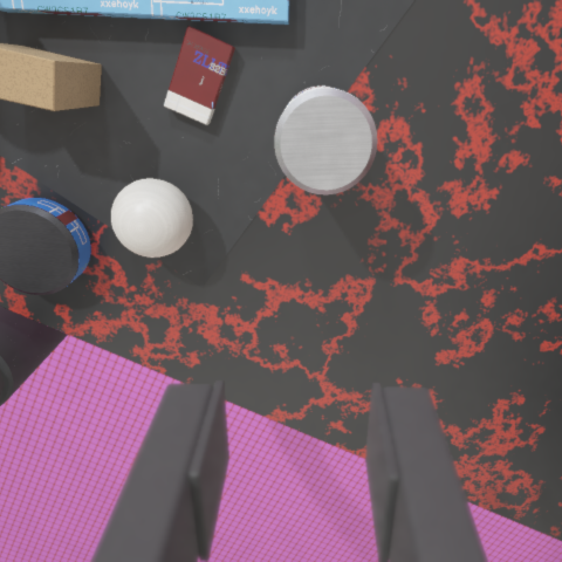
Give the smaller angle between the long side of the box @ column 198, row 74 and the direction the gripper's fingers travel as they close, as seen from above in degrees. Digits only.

67

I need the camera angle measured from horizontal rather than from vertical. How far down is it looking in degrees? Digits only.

67

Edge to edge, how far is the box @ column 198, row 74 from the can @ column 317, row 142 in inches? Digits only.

2.2

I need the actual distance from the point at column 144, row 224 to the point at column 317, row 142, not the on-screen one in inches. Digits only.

6.4

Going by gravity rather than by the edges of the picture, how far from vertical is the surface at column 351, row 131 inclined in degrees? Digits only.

90

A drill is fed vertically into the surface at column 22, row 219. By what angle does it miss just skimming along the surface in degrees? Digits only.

90

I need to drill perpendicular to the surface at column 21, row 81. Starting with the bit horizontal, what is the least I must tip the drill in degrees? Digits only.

90

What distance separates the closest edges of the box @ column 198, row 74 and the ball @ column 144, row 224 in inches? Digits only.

2.2

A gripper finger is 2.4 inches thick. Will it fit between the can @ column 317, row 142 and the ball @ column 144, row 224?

Yes.

